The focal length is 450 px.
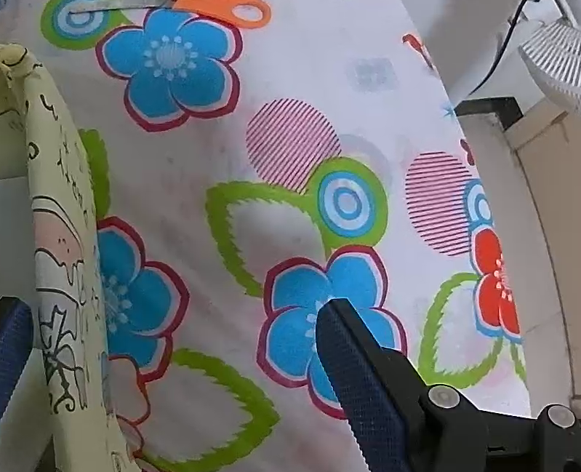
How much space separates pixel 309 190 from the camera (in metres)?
0.241

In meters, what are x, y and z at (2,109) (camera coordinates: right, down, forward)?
(-0.102, -0.045, 0.132)

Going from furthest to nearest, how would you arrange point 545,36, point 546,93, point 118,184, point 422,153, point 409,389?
point 546,93 → point 545,36 → point 422,153 → point 118,184 → point 409,389

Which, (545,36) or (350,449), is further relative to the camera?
(545,36)

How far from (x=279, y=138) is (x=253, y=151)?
0.018 meters

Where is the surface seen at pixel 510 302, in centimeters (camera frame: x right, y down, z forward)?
(14.5, 4.5, 26.4)

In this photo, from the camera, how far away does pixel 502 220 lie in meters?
1.218

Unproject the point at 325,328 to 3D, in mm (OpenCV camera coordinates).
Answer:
(9, 23, 113)

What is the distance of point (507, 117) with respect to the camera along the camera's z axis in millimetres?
1270

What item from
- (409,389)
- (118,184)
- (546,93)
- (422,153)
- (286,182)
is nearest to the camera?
(409,389)

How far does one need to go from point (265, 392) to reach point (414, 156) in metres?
0.161

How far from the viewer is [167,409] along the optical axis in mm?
196

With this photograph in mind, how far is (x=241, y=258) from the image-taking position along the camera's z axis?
0.222 metres

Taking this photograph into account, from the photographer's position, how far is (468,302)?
253mm

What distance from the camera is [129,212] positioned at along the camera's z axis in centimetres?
21.3

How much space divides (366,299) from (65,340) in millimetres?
164

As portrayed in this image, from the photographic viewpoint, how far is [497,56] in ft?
1.760

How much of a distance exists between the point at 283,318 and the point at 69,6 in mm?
230

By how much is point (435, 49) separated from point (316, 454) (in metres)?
0.811

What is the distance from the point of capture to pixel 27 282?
0.518 ft

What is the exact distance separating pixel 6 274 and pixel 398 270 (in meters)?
0.196

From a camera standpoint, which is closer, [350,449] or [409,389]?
[409,389]

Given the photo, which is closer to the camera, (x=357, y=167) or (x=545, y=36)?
(x=357, y=167)
